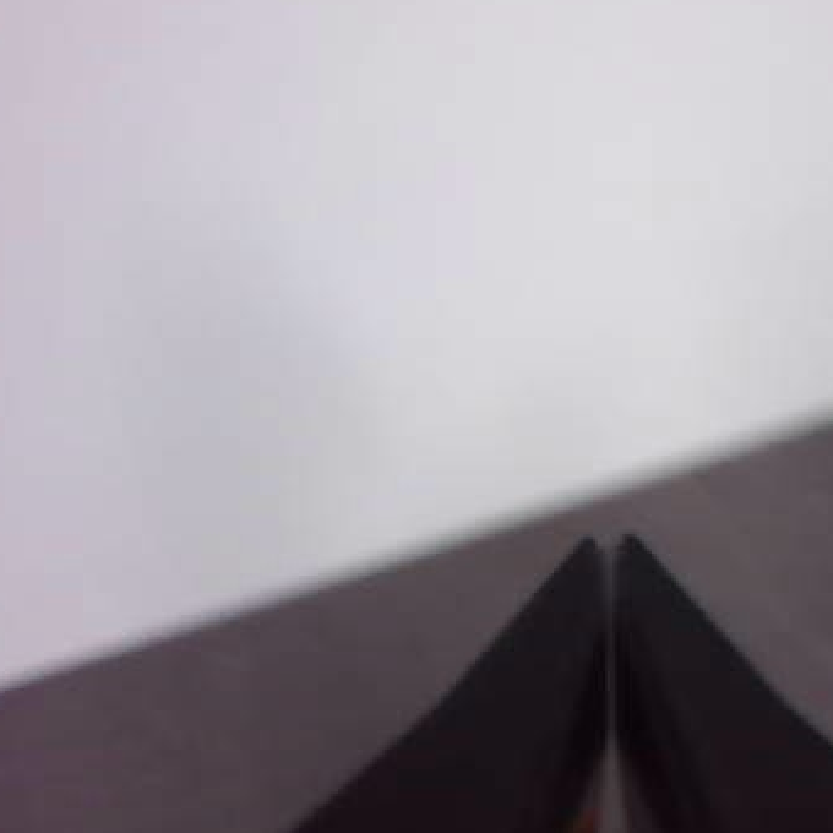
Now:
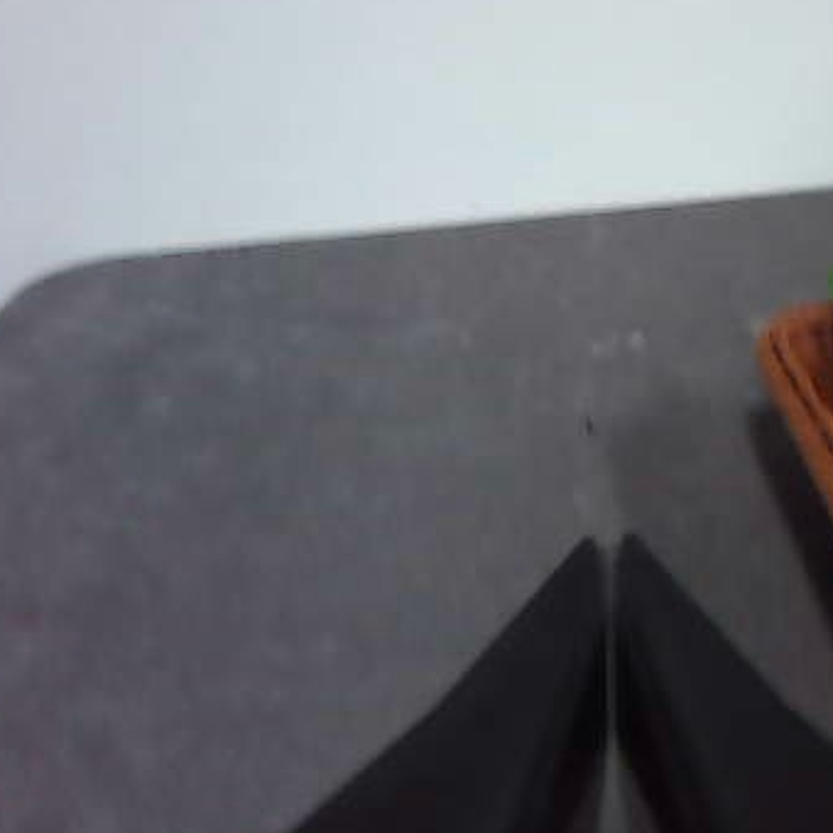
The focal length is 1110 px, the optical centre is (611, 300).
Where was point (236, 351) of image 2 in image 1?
out of view
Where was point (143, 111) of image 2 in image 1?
out of view
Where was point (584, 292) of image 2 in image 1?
[213, 782]
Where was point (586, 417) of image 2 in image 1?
out of view
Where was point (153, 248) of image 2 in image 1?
out of view
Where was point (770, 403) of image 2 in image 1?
out of view
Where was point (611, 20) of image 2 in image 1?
[206, 449]
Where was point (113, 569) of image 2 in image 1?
out of view
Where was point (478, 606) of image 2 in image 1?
out of view
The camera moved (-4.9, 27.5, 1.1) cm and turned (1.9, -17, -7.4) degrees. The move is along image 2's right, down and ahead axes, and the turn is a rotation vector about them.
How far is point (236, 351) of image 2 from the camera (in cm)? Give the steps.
In image 1: out of view, so can't triangulate
Depth ≈ 61.1 cm
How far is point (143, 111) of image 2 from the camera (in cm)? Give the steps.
In image 1: out of view, so can't triangulate
Depth ≈ 70.4 cm
